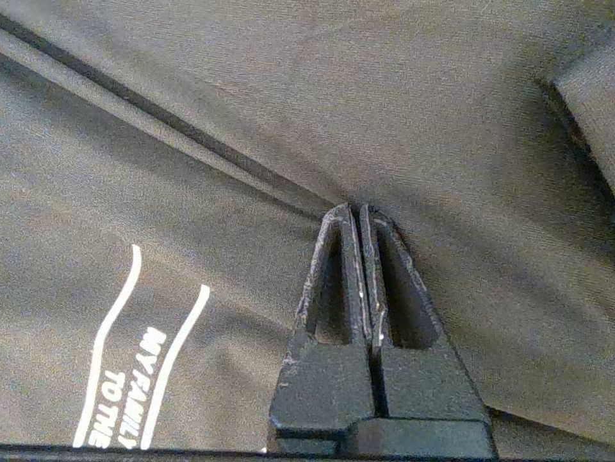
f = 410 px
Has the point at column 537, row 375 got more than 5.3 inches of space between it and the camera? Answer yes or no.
No.
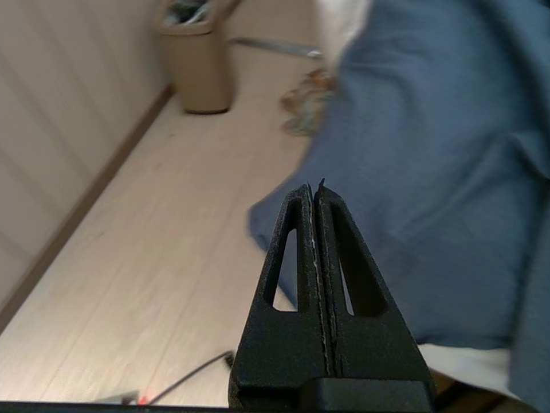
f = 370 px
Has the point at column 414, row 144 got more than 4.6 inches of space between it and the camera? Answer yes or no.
Yes.
